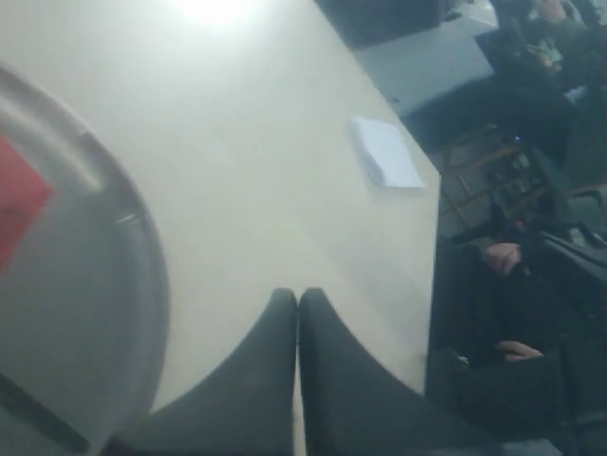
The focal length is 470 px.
Does the white paper @ column 386, row 152 lie farther from the camera than pixel column 68, row 427? yes
What's the distance between the white paper @ column 386, row 152 and the tray @ column 104, row 285 (metres)? approximately 0.437 m
Work out how far pixel column 67, row 423 is from pixel column 151, row 293. Report lengths in metres. approximately 0.080 m
Pixel column 151, row 126 and the tray @ column 104, row 285: which of them is farther from the lens? pixel column 151, row 126
Is pixel column 67, row 423 less than 0.1 m away from where the picture was taken? no
